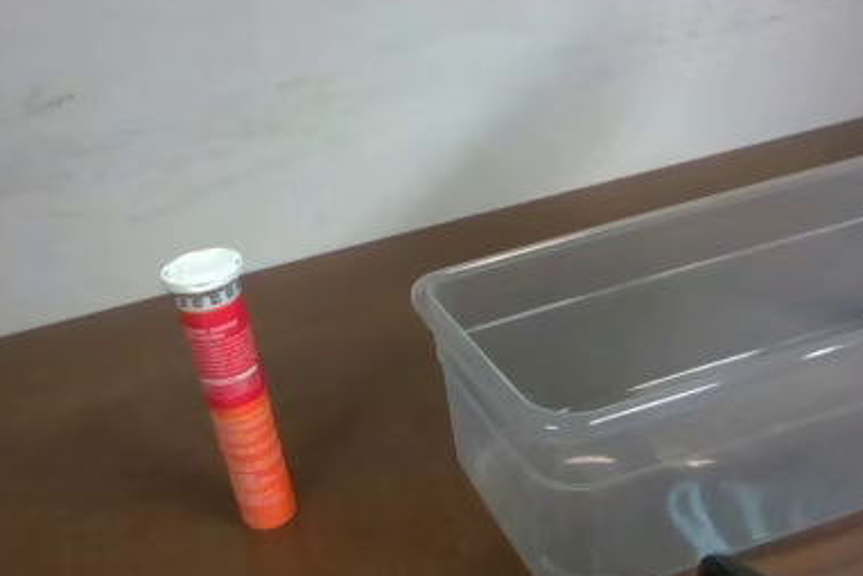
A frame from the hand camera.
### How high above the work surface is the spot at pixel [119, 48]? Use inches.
Roughly 7.8 inches

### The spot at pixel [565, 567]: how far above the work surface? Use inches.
Roughly 0.9 inches

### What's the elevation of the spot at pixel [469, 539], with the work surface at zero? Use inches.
Roughly 0.0 inches

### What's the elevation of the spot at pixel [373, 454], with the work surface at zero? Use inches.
Roughly 0.0 inches

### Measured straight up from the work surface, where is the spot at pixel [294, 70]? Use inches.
Roughly 6.1 inches

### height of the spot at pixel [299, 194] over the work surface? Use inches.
Roughly 2.2 inches

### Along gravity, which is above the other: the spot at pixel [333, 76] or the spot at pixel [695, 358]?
The spot at pixel [333, 76]

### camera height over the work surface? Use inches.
Roughly 9.8 inches

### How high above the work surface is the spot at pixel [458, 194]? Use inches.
Roughly 0.8 inches

